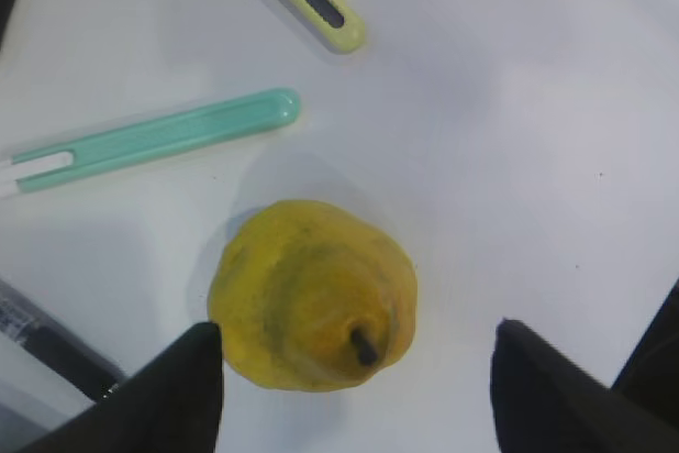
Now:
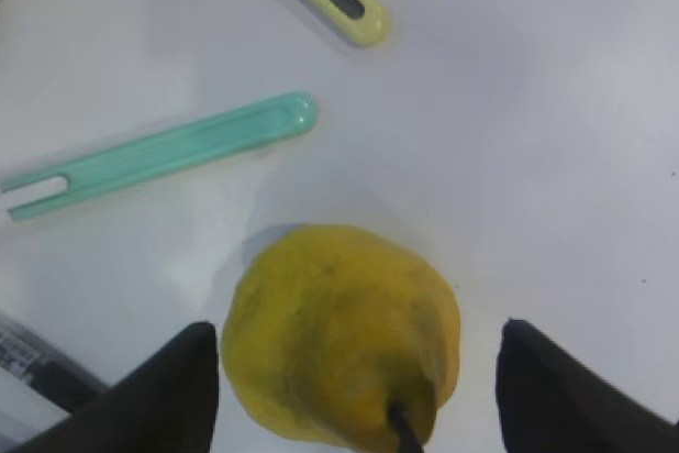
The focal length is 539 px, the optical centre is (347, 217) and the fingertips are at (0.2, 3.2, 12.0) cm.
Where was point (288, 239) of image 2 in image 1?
[270, 208]
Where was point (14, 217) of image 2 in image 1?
[22, 187]
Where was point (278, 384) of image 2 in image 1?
[258, 323]
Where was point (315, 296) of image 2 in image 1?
[293, 250]
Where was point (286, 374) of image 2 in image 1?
[265, 314]
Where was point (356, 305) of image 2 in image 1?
[327, 256]
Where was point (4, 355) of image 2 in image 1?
[2, 317]
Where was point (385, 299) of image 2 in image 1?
[352, 255]
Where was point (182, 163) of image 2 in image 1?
[178, 145]
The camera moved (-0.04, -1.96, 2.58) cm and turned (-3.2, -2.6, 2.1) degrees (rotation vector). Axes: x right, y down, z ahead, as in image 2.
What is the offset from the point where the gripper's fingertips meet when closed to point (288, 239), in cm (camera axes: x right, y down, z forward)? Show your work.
In image 1: (270, 208)
Lens distortion: small
Without the rotation = (270, 208) rotated by (3.2, 2.6, -2.1) degrees = (294, 180)
Disparity in y = 180 - 239 = -59 px
Pixels from centre = 180 - 217 = -37 px
Depth = (focal length * move down - pixels from centre * move ahead) / disparity = (539 * (-1.96) - (-37) * 2.58) / (-59) = (-1056.44 - (-95.46)) / (-59) = -960.98 / (-59) = 16.3 cm
Right of the camera = (x - centre x) * depth / focal length = (288 - 347) * 16.3 / 539 = -1.8 cm
Down from the camera = (y - centre y) * depth / focal length = (239 - 217) * 16.3 / 539 = 0.7 cm
From the fingertips = (right, down, depth) - fingertips = (-1.8, 0.7, 16.3) - (0.2, 3.2, 12.0) = (-2.0, -2.5, 4.3) cm
Is that point where the fingertips would close? no
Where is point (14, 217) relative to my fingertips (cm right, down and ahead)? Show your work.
In image 1: (22, 187)
Lens distortion: small
Without the rotation = (22, 187) rotated by (3.2, 2.6, -2.1) degrees = (52, 169)
Disparity in y = 169 - 217 = -48 px
Pixels from centre = 169 - 217 = -48 px
Depth = (focal length * move down - pixels from centre * move ahead) / disparity = (539 * (-1.96) - (-48) * 2.58) / (-48) = (-1056.44 - (-123.84)) / (-48) = -932.6 / (-48) = 19.4 cm
Right of the camera = (x - centre x) * depth / focal length = (14 - 347) * 19.4 / 539 = -12.0 cm
Down from the camera = (y - centre y) * depth / focal length = (217 - 217) * 19.4 / 539 = 0.0 cm
From the fingertips = (right, down, depth) - fingertips = (-12.0, 0.0, 19.4) - (0.2, 3.2, 12.0) = (-12.2, -3.2, 7.4) cm
Is that point where the fingertips would close? no
